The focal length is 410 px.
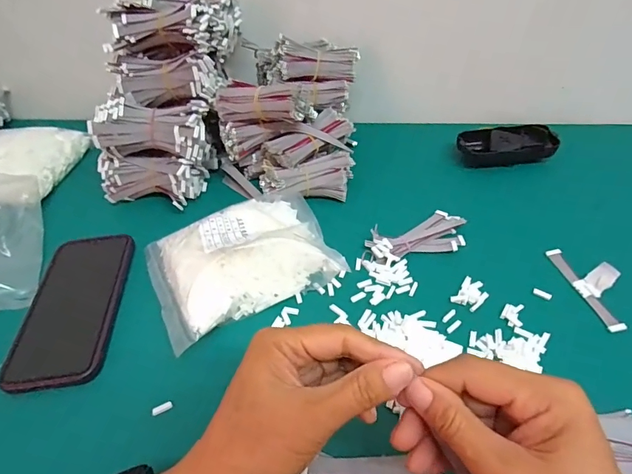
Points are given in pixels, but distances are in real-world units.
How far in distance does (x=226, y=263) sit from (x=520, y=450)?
25.8cm

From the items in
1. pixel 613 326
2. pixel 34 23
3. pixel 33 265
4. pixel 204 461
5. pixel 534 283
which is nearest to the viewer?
pixel 204 461

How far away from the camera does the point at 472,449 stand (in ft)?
0.608

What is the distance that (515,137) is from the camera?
0.494 metres

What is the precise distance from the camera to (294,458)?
0.189 m

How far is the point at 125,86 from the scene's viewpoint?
1.435 feet

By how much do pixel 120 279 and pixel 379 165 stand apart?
1.102 feet

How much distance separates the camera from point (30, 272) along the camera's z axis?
1.338ft

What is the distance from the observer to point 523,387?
0.616 ft

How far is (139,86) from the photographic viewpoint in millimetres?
446

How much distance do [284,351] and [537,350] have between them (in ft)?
0.709

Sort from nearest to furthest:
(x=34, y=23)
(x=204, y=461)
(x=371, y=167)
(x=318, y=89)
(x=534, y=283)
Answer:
(x=204, y=461), (x=534, y=283), (x=318, y=89), (x=371, y=167), (x=34, y=23)

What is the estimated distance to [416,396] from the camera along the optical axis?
20.8 cm

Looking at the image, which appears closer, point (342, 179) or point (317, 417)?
point (317, 417)

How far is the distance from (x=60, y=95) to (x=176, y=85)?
0.366 meters

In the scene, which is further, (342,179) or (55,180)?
(55,180)

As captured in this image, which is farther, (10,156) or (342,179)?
(10,156)

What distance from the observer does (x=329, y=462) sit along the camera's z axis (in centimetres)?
26.6

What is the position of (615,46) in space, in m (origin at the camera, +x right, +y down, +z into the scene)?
(0.360, -0.229, 0.494)

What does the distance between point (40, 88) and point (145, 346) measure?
1.763 feet

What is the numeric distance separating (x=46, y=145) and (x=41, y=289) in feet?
0.802

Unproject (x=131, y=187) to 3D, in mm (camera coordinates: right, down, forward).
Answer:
(-214, -58, 476)

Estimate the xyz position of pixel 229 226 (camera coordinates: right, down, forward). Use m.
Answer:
(-0.083, -0.010, 0.392)
